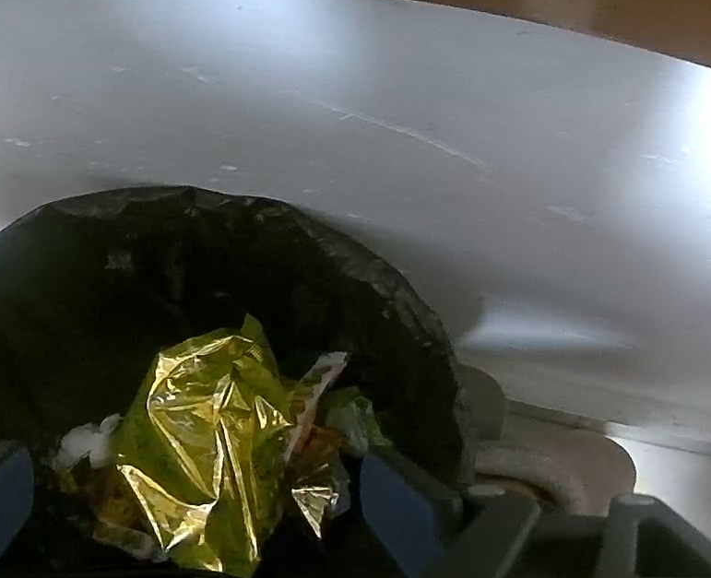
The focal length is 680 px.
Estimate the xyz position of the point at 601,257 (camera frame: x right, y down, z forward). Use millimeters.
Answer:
(103, -13, 275)

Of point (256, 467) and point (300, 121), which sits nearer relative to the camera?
point (300, 121)

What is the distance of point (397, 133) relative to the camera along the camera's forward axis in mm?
221

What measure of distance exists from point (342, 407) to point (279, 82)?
20.6 cm

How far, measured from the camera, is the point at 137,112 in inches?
9.61

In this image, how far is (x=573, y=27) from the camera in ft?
0.382

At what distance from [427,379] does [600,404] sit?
0.278m

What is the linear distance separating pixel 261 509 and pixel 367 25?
258 millimetres

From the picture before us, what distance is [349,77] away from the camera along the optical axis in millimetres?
194

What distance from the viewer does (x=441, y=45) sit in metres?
0.169

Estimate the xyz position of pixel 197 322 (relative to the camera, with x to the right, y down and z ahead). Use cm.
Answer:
(-9.3, 2.0, 39.9)

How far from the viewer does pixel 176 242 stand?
13.20 inches

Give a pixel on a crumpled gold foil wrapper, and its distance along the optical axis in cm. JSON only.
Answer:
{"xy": [214, 437], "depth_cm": 34.2}

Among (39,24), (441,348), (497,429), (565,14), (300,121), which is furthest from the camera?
(497,429)

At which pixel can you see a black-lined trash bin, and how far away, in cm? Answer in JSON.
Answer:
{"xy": [174, 227], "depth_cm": 32.2}

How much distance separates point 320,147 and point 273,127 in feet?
0.062

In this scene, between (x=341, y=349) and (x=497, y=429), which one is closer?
(x=341, y=349)

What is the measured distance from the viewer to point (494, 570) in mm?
73

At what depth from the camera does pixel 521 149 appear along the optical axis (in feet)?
0.691
